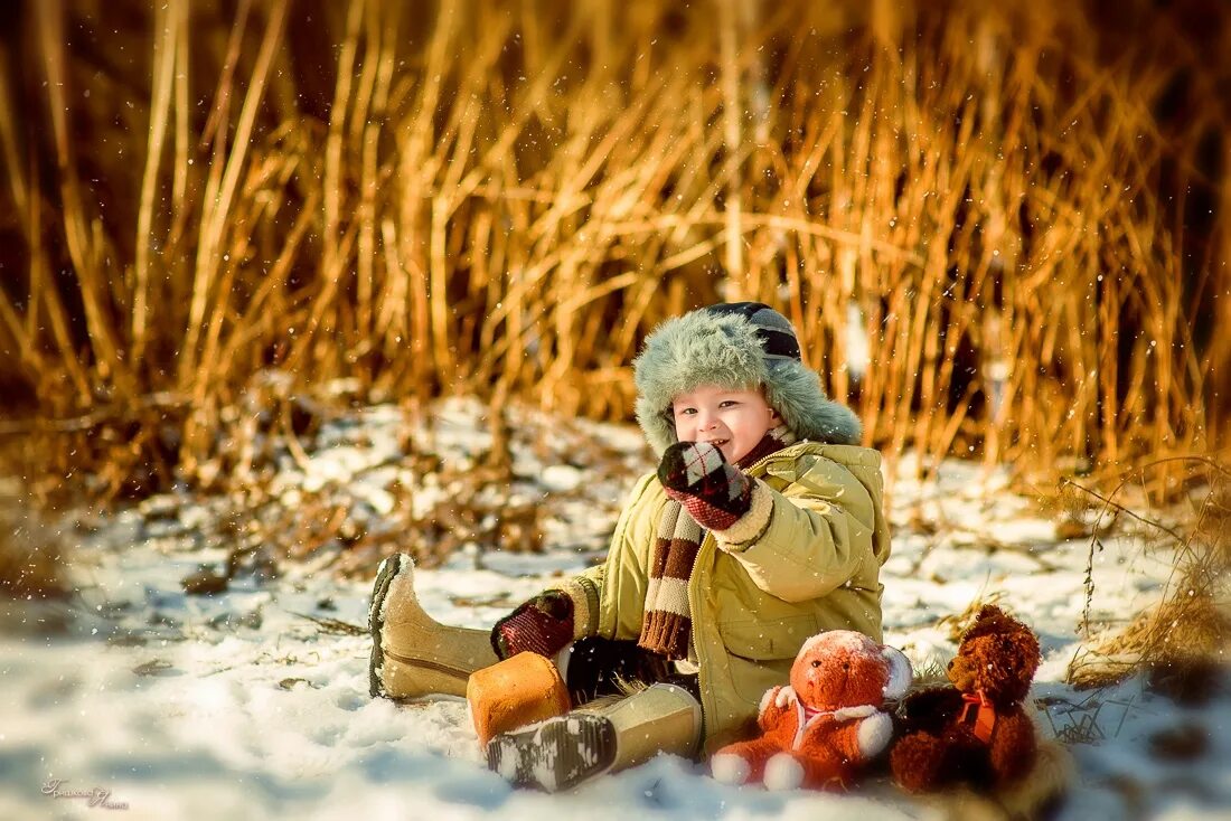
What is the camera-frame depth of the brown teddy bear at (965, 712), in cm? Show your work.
Edges: (986, 604), (986, 792)
Physical size across the line of sight ≈ 22.2 cm
Size in the image = 792 - 604 = 188 px
Focal length ≈ 4480 px
Distance from the camera = focal length · physical size / size in the image = 4480 · 22.2 / 188 = 529.0 cm
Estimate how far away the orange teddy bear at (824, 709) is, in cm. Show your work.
Edges: (887, 644), (768, 789)
Physical size across the line of sight ≈ 22.2 cm
Size in the image = √((887 - 768)² + (789 - 644)²) = 188 px
Distance from the camera = focal length · physical size / size in the image = 4480 · 22.2 / 188 = 529.0 cm
